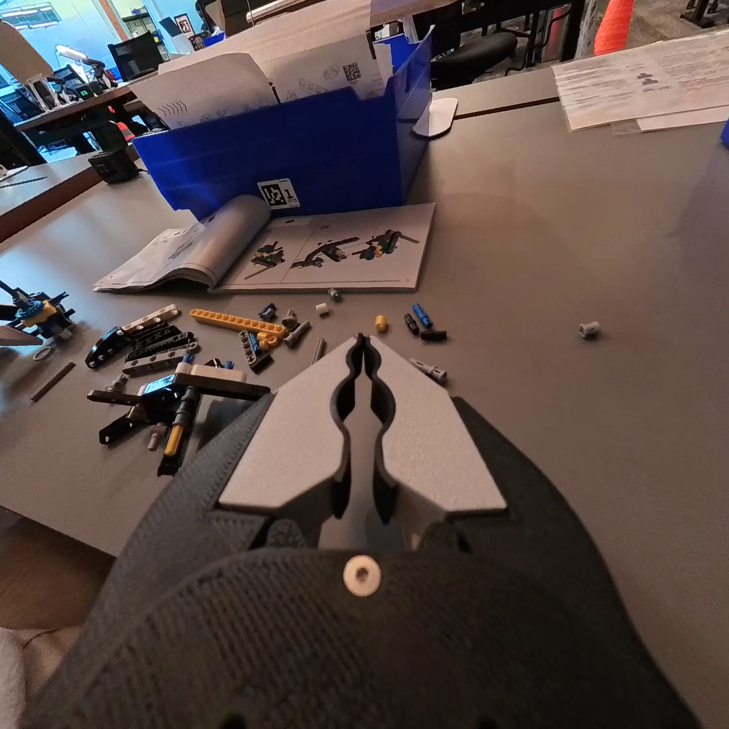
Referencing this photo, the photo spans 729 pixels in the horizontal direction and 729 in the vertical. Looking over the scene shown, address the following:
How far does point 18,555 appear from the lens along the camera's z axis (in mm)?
208

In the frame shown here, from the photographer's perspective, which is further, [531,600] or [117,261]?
[117,261]

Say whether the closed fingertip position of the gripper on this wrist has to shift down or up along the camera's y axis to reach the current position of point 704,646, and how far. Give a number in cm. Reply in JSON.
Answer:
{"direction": "down", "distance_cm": 10.1}

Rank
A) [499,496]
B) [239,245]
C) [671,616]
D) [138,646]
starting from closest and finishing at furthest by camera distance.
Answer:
[138,646], [499,496], [671,616], [239,245]

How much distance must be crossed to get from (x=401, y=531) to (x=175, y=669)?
0.105 meters

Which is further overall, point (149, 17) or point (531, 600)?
point (149, 17)

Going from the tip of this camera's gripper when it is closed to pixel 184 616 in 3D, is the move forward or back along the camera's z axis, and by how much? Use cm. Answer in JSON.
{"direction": "back", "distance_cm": 10.7}

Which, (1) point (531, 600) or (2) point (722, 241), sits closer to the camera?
(1) point (531, 600)

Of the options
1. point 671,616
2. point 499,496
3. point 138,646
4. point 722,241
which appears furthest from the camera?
point 722,241

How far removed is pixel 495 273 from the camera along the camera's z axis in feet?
0.724

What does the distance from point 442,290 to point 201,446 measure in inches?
7.47

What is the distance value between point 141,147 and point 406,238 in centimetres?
29.4

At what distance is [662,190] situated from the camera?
0.771 ft

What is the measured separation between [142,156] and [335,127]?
22.2cm

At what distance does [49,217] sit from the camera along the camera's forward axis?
0.609 metres

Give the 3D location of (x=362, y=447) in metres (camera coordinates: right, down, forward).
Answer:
(-0.001, 0.043, 0.160)

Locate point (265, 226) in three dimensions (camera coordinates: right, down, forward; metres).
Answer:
(-0.112, -0.156, 0.347)

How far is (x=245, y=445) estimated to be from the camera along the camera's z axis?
0.078 m

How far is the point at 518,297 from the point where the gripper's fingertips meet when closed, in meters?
0.116

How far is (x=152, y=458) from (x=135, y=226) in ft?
1.424

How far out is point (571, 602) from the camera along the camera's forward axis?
0.164 feet

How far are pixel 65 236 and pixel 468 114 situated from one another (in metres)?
0.666

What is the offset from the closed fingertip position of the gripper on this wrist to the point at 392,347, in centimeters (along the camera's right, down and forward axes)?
(1.8, 0.3, 4.7)

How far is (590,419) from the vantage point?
0.143m

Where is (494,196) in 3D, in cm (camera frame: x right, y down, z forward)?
(12.2, -15.7, 28.6)

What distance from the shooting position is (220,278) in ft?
0.943

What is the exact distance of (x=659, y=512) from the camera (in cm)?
11.7
